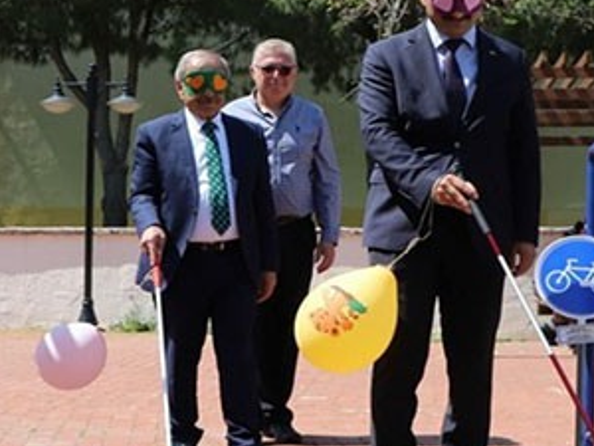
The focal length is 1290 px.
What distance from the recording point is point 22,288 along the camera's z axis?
56.6 ft

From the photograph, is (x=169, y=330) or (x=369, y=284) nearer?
(x=369, y=284)

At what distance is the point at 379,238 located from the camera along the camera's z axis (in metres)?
4.57

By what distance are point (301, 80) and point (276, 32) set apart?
127 inches

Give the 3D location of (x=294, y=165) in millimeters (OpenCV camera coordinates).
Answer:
(-13, -285, 6434)

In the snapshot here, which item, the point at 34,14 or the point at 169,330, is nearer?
the point at 169,330

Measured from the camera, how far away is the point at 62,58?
2745 cm

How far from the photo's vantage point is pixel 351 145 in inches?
1247

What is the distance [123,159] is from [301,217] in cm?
2135

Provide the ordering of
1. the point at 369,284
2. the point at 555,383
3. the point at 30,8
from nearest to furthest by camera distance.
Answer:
the point at 369,284, the point at 555,383, the point at 30,8

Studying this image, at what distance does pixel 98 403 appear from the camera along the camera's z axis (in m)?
8.41

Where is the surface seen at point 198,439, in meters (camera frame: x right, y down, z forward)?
(-0.45, 0.99, 6.04)

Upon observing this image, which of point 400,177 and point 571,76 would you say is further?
point 571,76

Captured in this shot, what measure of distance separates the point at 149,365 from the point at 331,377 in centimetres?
197

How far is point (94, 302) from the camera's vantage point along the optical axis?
17.0 meters

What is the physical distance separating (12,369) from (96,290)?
6.03 metres

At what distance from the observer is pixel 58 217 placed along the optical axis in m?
31.8

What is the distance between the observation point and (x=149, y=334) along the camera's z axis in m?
16.1

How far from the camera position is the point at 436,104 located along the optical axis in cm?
445

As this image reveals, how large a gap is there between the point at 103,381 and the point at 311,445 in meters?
3.64

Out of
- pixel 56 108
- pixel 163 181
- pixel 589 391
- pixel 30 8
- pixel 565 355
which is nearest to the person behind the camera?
pixel 589 391

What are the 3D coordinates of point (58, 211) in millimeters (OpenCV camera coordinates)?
(-5740, -291, 31879)

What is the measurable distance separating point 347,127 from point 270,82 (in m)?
25.0
